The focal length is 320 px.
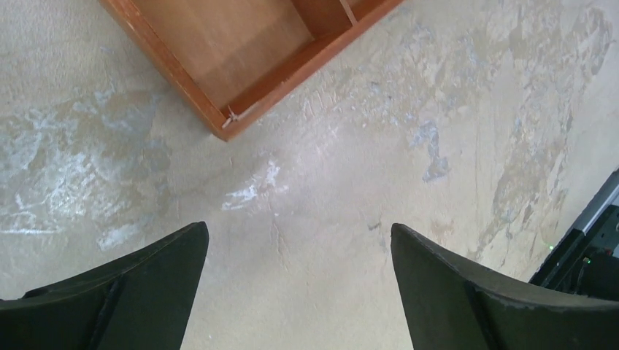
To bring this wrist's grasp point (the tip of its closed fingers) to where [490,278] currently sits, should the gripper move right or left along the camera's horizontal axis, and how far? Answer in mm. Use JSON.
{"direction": "right", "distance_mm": 54}

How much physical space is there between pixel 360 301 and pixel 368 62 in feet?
0.653

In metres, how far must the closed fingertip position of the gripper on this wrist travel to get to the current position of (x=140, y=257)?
0.069

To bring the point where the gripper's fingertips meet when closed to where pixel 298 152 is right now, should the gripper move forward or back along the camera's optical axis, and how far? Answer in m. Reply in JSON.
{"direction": "forward", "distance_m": 0.069}

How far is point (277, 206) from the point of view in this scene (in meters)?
0.220

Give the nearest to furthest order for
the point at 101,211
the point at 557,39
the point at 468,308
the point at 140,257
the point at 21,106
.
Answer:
the point at 468,308 < the point at 140,257 < the point at 21,106 < the point at 101,211 < the point at 557,39

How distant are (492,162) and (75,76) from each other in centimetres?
33.9

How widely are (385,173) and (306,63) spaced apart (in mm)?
128

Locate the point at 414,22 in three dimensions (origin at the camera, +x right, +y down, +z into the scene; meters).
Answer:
(0.076, -0.116, 0.235)

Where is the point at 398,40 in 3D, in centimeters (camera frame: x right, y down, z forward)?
(6.3, -10.1, 23.2)

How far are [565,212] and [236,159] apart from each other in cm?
43.2

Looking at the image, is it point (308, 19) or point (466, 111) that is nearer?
point (308, 19)

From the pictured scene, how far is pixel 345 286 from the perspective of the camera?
0.868 feet

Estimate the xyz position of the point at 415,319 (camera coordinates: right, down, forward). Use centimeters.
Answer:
(3.6, 5.1, 11.2)

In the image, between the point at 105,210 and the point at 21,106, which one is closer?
the point at 21,106

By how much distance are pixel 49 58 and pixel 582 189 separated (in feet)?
1.813

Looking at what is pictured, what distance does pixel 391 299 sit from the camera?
29.4cm

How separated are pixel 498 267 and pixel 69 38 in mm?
432

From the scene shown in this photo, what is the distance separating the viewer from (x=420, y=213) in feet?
0.934

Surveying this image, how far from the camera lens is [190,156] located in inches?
7.35

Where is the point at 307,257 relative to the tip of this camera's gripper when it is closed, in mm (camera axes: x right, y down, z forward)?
(3, 38, 92)

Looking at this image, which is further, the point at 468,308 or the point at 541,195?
the point at 541,195

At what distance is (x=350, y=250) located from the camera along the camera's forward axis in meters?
0.258

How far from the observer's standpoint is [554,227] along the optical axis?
0.401 meters

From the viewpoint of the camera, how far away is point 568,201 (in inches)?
15.84

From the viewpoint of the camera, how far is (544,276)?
1.363ft

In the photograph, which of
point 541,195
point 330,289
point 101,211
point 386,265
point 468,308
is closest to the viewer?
point 468,308
